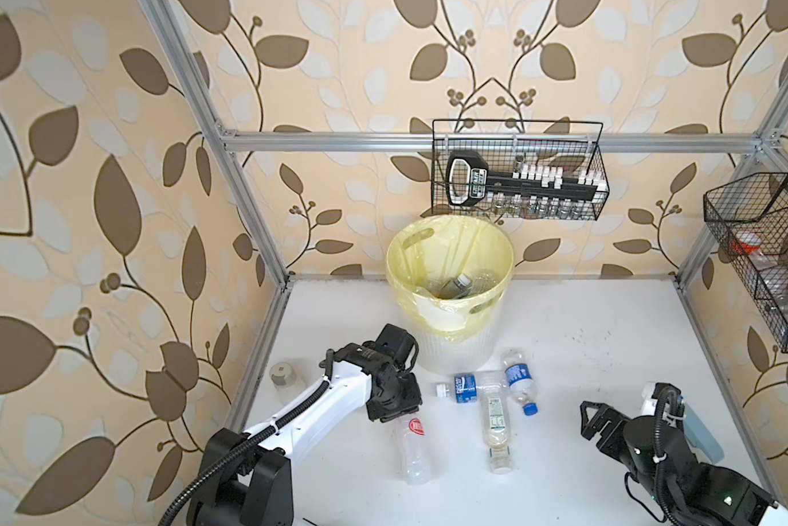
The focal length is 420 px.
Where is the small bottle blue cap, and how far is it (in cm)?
(519, 378), 95.5 cm
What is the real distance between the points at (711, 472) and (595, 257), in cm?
76.3
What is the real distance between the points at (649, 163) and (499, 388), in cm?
62.8
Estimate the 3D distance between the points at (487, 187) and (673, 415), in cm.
53.8
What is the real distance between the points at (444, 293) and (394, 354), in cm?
38.0
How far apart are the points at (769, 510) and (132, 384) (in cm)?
95.7
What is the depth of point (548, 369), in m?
1.029
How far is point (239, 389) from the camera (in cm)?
105.3
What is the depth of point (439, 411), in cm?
95.2
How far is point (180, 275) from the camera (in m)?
0.840
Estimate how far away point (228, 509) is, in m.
0.453
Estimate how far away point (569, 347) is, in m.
1.080
